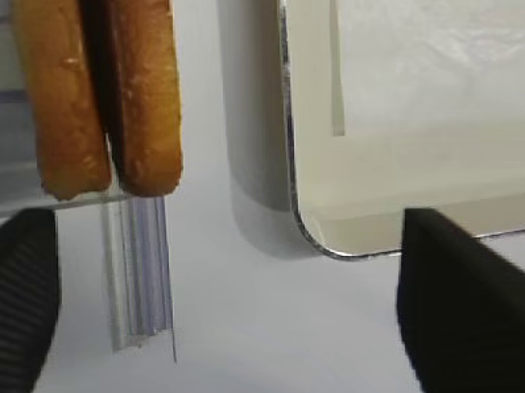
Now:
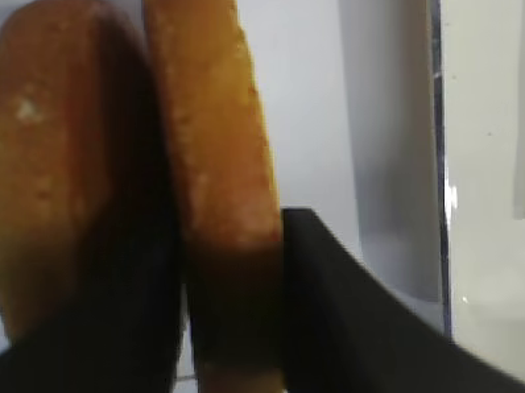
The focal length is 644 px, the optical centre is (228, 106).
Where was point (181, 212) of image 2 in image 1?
moved
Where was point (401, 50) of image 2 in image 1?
[256, 9]
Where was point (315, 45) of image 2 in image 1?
[199, 1]
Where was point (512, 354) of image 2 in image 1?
[340, 238]
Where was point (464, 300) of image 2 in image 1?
[305, 203]
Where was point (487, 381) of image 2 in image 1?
on the gripper
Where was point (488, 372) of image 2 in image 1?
on the gripper
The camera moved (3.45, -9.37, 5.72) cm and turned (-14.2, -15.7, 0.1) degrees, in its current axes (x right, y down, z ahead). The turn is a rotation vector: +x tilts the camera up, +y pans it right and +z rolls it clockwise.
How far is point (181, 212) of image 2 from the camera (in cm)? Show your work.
Same point in image 1: it moved, so can't triangulate
Depth by eye ≈ 10.0 cm
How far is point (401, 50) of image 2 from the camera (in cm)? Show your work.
Same point in image 1: (256, 9)
Lens distortion: small
With the camera's turn undone = (256, 9) rotated by (14.2, 15.7, -0.1) degrees = (449, -176)
Parallax in y = -176 - 50 = -226 px
Pixels from centre = -176 - 106 = -282 px
Depth = (focal length × move down - pixels from centre × move ahead) / parallax = (644 × (-9.37) - (-282) × 5.72) / (-226) = (-6034.28 - (-1613.04)) / (-226) = -4421.24 / (-226) = 19.6 cm
